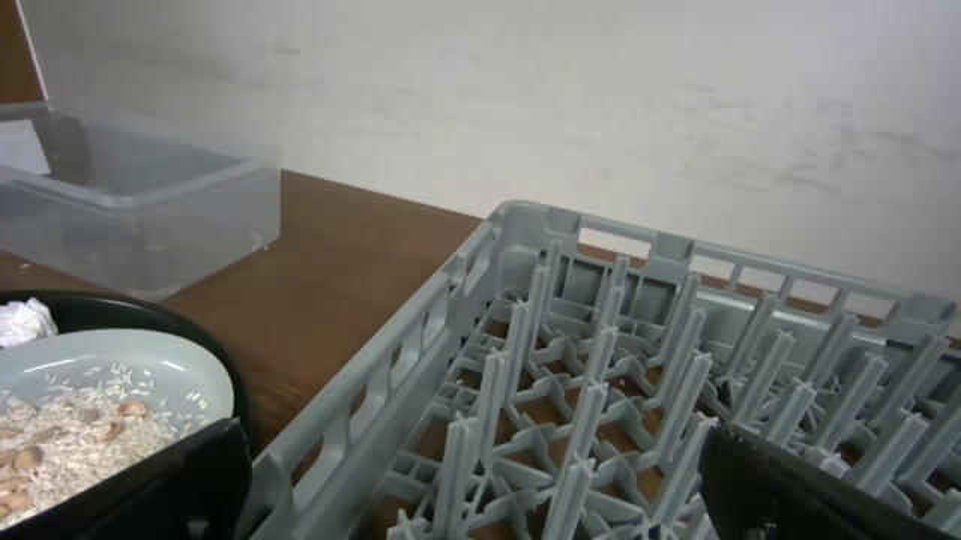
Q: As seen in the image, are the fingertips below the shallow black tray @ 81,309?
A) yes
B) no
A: A) yes
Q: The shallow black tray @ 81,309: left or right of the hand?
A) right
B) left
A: B) left
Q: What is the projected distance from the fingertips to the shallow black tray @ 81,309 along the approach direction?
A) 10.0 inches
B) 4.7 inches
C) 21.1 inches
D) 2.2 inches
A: A) 10.0 inches
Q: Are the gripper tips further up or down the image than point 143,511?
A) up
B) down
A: A) up
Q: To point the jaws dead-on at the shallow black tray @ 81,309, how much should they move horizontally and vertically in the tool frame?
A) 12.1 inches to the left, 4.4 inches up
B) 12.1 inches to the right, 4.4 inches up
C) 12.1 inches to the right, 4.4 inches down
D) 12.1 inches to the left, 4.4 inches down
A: D) 12.1 inches to the left, 4.4 inches down
